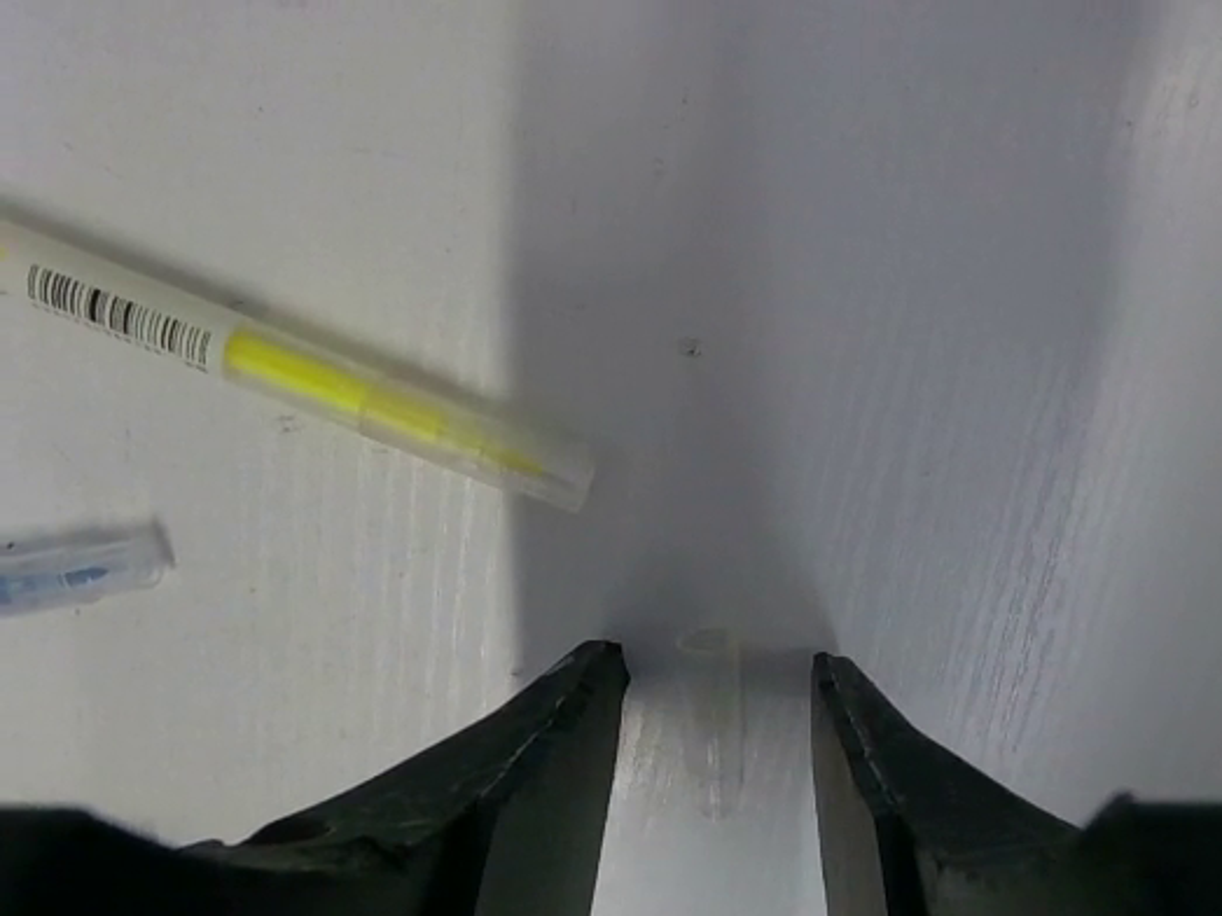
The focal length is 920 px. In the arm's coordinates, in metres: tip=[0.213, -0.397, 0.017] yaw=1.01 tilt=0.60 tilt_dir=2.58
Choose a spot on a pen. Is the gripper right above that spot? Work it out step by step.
Pen: at (85, 290)
Going straight down, the gripper lands at: (710, 667)
Error right in the image: about -0.085 m
Error up in the image: about 0.060 m
Image right, in the arm's axes = (cos(yaw), sin(yaw)) = (cos(1.01), sin(1.01)) = (0.532, 0.847)
Image up, in the arm's axes = (-sin(yaw), cos(yaw)) = (-0.847, 0.532)
Move = error right * image right + error up * image up = -0.085 * (0.532, 0.847) + 0.060 * (-0.847, 0.532) = (-0.096, -0.040) m
Target = tip + move = (0.213, -0.397) + (-0.096, -0.040) = (0.117, -0.437) m
Distance to move = sqrt((-0.096)^2 + (-0.040)^2) = 0.104 m
Lined up (within 0.02 m)? 0.104 >= 0.02, so no
